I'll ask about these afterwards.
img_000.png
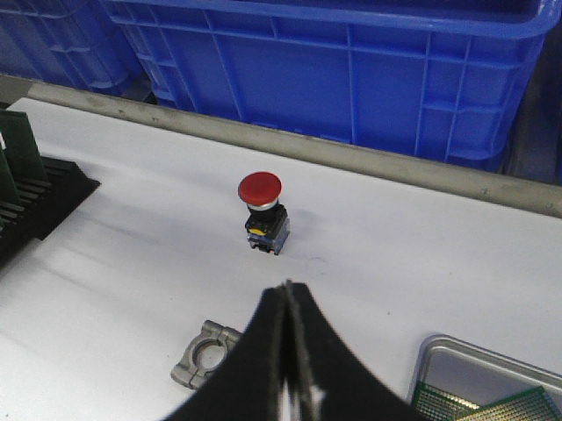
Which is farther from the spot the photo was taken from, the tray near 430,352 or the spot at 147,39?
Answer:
spot at 147,39
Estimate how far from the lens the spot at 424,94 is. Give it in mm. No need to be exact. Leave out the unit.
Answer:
373
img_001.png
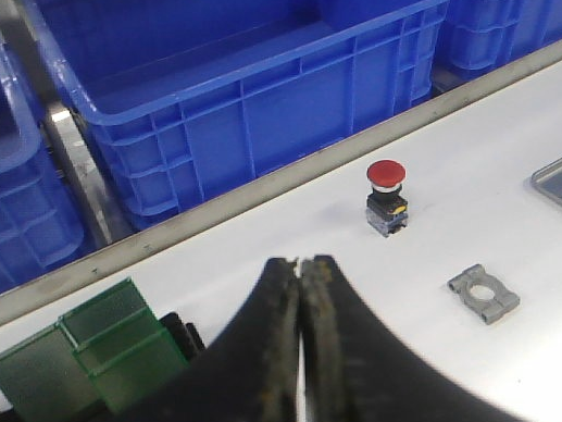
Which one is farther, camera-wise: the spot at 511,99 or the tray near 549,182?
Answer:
spot at 511,99
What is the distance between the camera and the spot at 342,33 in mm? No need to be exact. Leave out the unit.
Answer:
540
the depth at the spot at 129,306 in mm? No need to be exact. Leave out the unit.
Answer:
432
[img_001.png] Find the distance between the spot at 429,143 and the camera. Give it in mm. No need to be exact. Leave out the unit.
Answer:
675
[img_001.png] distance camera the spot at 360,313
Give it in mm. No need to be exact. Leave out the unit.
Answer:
92
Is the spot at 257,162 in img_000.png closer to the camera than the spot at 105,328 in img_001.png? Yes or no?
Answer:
no
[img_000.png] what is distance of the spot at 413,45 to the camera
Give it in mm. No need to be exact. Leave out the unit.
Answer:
339
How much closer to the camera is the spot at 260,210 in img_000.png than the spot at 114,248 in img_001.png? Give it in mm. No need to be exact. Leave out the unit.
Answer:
196
